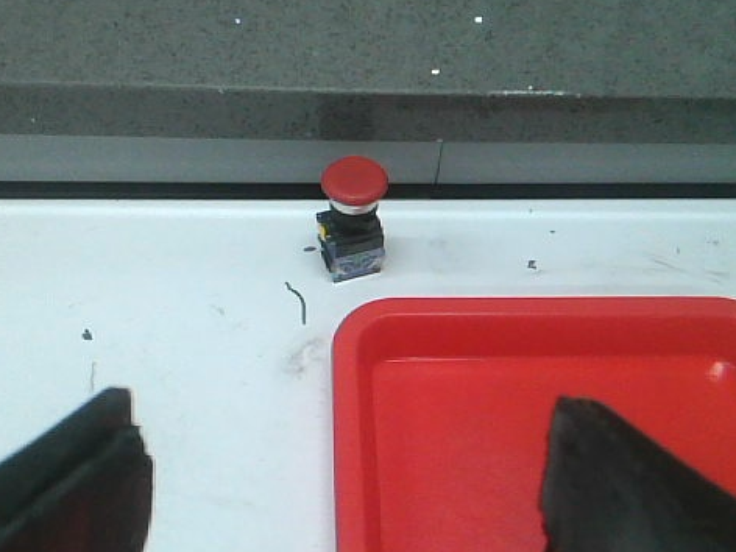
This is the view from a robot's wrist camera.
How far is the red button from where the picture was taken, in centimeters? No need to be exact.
44 centimeters
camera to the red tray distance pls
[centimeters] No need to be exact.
44 centimeters
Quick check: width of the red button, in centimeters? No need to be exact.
4 centimeters
